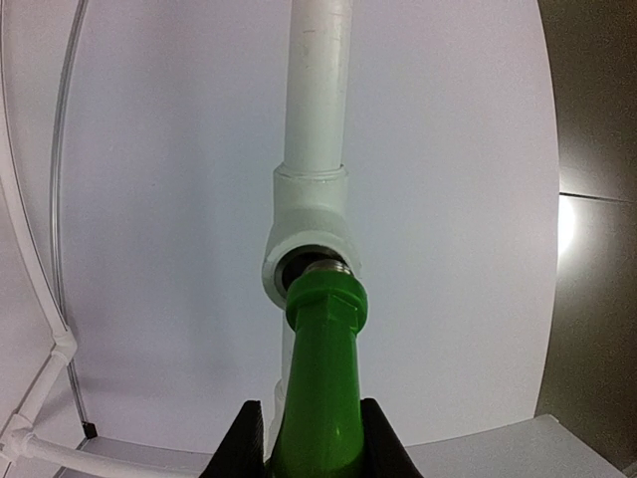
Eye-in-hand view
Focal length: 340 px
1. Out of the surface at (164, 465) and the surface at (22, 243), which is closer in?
surface at (22, 243)
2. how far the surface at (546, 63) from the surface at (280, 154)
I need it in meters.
0.591
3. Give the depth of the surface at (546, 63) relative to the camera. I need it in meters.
0.534
